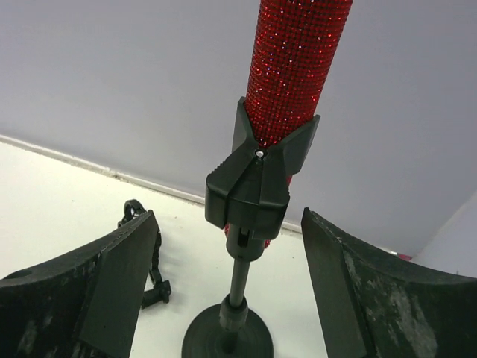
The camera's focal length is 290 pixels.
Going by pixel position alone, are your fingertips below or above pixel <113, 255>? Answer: above
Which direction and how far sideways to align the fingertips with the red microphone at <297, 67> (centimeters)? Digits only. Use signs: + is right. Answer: 3.1
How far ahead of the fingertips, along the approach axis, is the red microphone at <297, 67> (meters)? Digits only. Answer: 0.038
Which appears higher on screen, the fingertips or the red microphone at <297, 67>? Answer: the red microphone at <297, 67>
